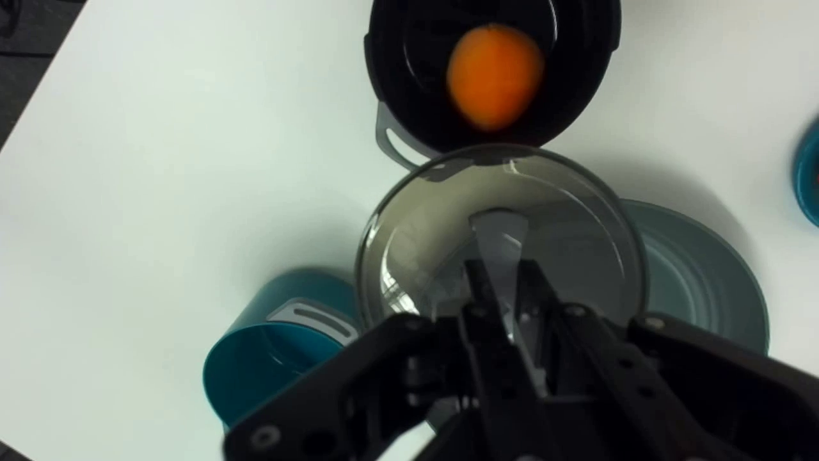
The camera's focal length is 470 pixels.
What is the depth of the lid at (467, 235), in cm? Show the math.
Actual size: about 10.3 cm
Opposite edges: (364, 236), (637, 234)
Size in the image = sqrt((637 - 364)^2 + (236 - 234)^2) = 273 px
Distance = focal length * actual size / size in the image = 470 * 10.3 / 273 = 17.7 cm
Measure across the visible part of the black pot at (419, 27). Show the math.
Actual size: about 10.7 cm
Opposite edges: (372, 84), (598, 84)
Size in the image = 598 - 372 = 226 px
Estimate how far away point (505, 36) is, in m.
0.256
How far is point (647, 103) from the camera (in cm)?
30.3
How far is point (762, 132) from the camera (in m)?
0.304
